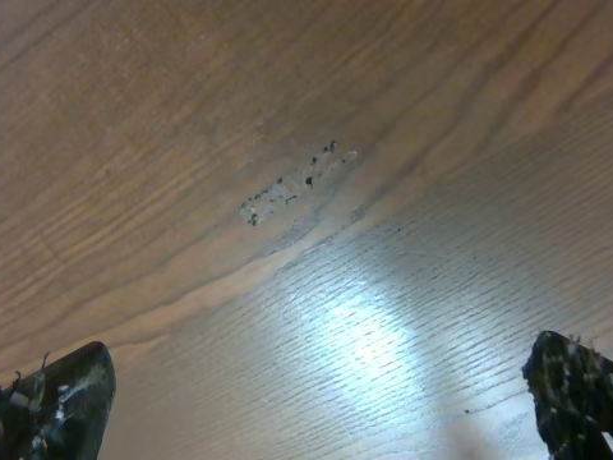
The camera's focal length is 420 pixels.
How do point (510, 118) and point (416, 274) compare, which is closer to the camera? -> point (510, 118)
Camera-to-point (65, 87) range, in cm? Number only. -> 24
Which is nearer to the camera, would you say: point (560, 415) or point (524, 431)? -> point (560, 415)
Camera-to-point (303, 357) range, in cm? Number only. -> 29
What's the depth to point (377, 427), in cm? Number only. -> 31
